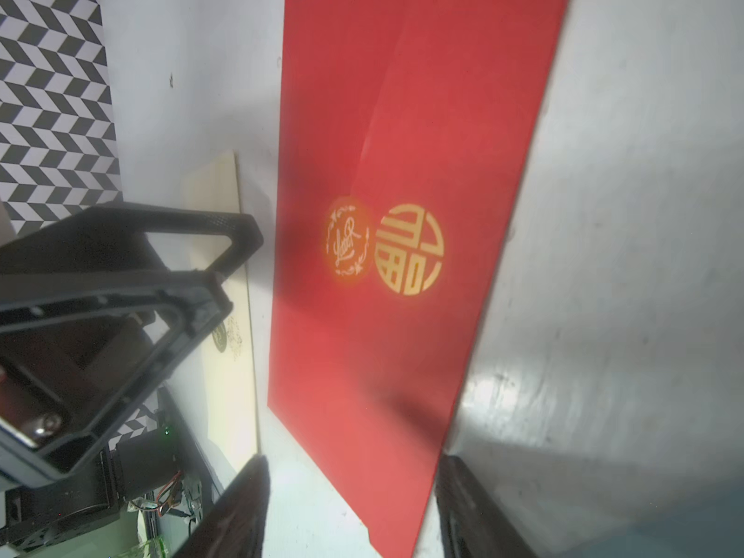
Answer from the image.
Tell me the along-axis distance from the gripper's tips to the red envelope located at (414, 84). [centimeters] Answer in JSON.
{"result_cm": 4.1}
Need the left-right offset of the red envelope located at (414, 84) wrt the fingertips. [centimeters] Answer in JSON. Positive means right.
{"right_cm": 2.1}
